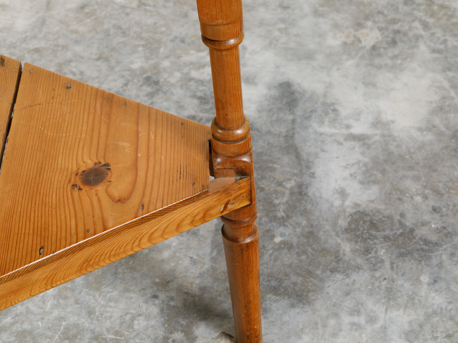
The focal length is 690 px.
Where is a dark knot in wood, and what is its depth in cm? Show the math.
Position in the image: (95, 175)
Endpoints: (79, 182), (110, 168)
Span in the image = √((110 - 79)² + (182 - 168)²) = 34 px
True span ≈ 3.0 cm
Depth = focal length × true span / span in the image = 690 × 3.0 / 34 = 60.9 cm
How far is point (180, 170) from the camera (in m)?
0.623
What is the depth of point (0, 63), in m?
0.720
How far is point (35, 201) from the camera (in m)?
0.593
